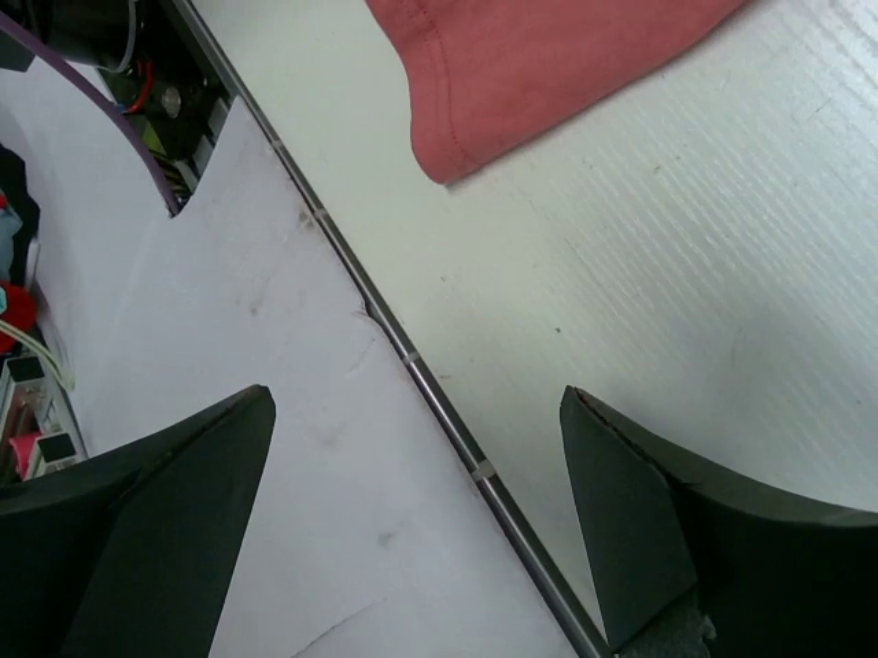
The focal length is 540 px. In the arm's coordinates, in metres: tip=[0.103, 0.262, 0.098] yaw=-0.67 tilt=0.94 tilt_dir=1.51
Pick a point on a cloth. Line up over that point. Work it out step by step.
Cloth: pixel (498, 69)
Going straight down, the gripper lands at: (557, 350)
Gap right in the image ≈ -0.026 m
Gap up in the image ≈ 0.111 m
Image right, in the arm's axes = (cos(yaw), sin(yaw)) = (cos(-0.67), sin(-0.67)) = (0.784, -0.621)
Image up, in the arm's axes = (-sin(yaw), cos(yaw)) = (0.621, 0.784)
Move = gap right × image right + gap up × image up = -0.026 × (0.784, -0.621) + 0.111 × (0.621, 0.784) = (0.049, 0.103) m
Goal = tip + move = (0.103, 0.262) + (0.049, 0.103) = (0.152, 0.365) m
Distance to move = √(0.049² + 0.103²) = 0.114 m
Already lined up (within 0.02 m)? 0.114 ≥ 0.02, so no
